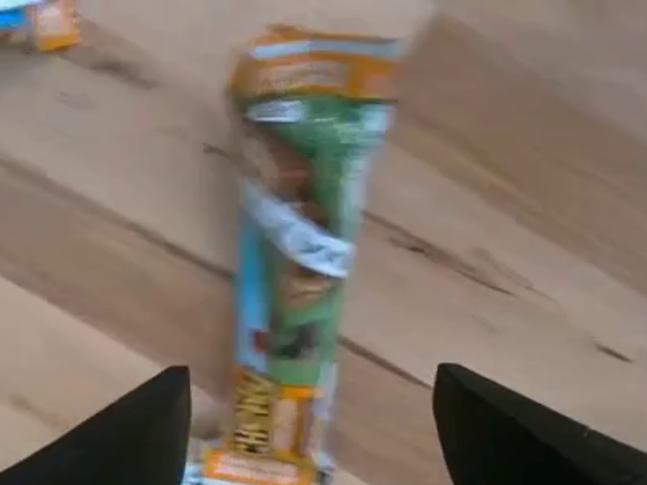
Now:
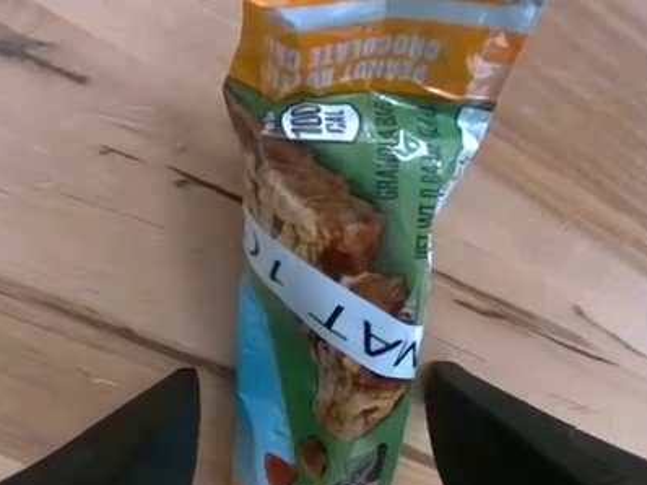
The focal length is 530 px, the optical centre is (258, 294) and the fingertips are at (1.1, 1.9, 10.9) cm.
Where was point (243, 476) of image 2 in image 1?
[234, 345]
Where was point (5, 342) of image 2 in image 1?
[103, 251]
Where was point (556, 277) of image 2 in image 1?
[462, 226]
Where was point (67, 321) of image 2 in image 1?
[138, 238]
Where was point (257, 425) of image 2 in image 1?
[244, 309]
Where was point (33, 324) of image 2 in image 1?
[119, 240]
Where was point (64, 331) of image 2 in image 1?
[136, 244]
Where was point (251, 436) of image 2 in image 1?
[239, 317]
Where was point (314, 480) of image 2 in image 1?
[277, 337]
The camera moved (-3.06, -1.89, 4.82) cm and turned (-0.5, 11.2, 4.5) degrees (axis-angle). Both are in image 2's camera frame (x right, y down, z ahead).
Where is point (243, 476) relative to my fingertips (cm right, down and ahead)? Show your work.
Same point in image 1: (234, 345)
Lens distortion: small
Without the rotation = (234, 345) rotated by (0.5, -11.2, -4.5) degrees = (132, 348)
Disparity in y = 348 - 476 = -128 px
Pixels from centre = 348 - 294 = 54 px
Depth = (focal length * move down - pixels from centre * move ahead) / disparity = (530 * (-1.89) - 54 * 4.82) / (-128) = (-1001.7 - 260.28) / (-128) = -1261.98 / (-128) = 9.9 cm
Right of the camera = (x - centre x) * depth / focal length = (243 - 258) * 9.9 / 530 = -0.3 cm
Down from the camera = (y - centre y) * depth / focal length = (476 - 294) * 9.9 / 530 = 3.4 cm
Offset = (right, down, depth) - fingertips = (-0.3, 3.4, 9.9) - (1.1, 1.9, 10.9) = (-1.4, 1.5, -1.0) cm
Between the fingers? maybe
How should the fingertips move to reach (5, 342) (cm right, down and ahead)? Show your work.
Same point in image 1: (103, 251)
Lens distortion: small
Without the rotation = (103, 251) rotated by (0.5, -11.2, -4.5) degrees = (-21, 260)
Disparity in y = 260 - 342 = -82 px
Pixels from centre = 260 - 294 = -34 px
Depth = (focal length * move down - pixels from centre * move ahead) / disparity = (530 * (-1.89) - (-34) * 4.82) / (-82) = (-1001.7 - (-163.88)) / (-82) = -837.82 / (-82) = 10.2 cm
Right of the camera = (x - centre x) * depth / focal length = (5 - 258) * 10.2 / 530 = -4.9 cm
Down from the camera = (y - centre y) * depth / focal length = (342 - 294) * 10.2 / 530 = 0.9 cm
Offset = (right, down, depth) - fingertips = (-4.9, 0.9, 10.2) - (1.1, 1.9, 10.9) = (-6.0, -1.0, -0.7) cm
Between the fingers? no
